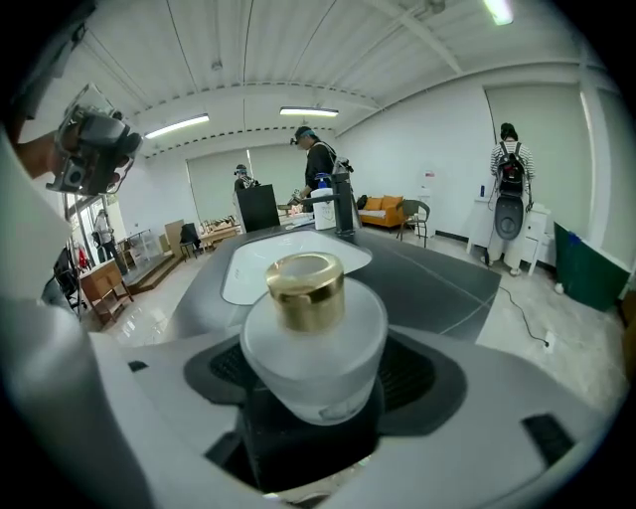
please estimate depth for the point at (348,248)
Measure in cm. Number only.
35.7
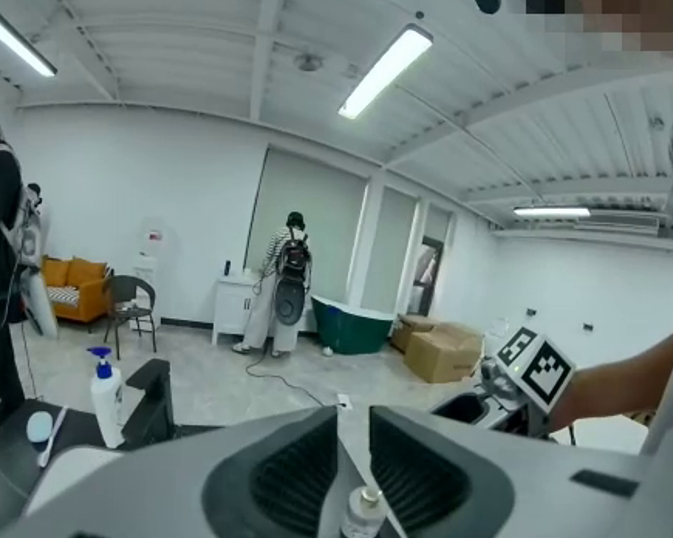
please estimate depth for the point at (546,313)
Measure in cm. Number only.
324.9
